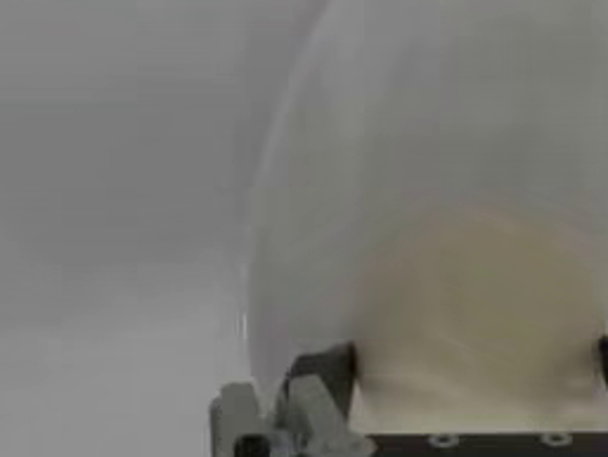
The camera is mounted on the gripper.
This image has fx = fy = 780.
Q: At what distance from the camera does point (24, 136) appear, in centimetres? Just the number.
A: 24.6
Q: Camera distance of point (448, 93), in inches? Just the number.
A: 8.8
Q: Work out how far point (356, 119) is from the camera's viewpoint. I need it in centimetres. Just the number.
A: 22.3
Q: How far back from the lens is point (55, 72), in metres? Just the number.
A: 0.242
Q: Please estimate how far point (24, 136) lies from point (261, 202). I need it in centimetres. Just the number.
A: 7.4
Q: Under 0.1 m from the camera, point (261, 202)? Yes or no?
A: no
